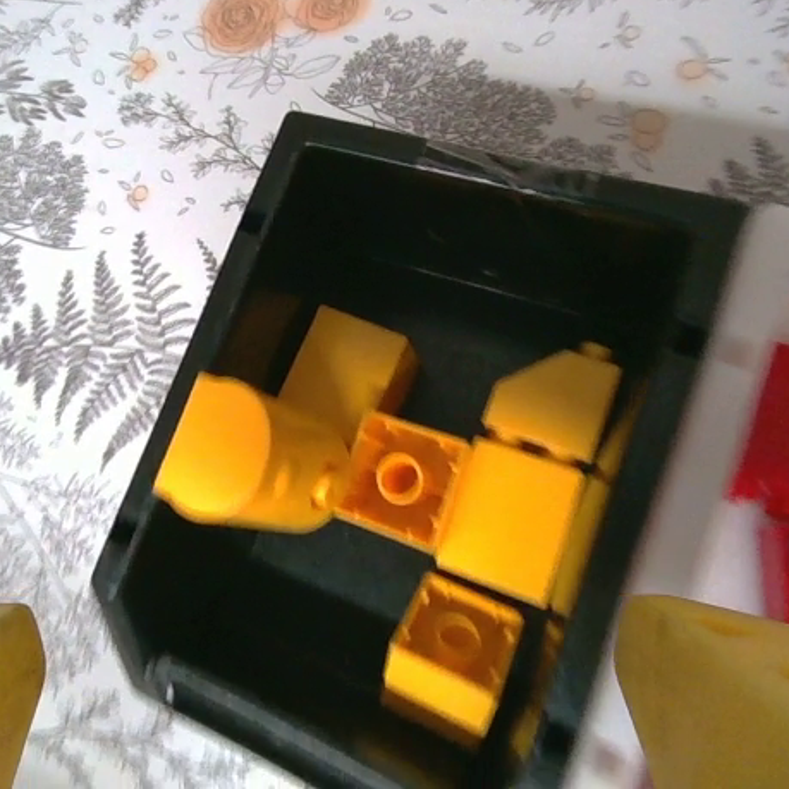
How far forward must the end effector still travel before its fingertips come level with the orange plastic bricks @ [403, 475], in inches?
3.8 inches in the pointing direction.

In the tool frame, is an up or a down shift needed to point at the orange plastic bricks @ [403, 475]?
You'd move down.

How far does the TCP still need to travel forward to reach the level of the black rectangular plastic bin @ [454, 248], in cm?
14.1 centimeters in the pointing direction.

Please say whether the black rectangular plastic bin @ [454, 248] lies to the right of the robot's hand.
Yes

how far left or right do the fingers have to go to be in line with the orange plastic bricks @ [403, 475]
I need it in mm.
Probably 23 millimeters right.

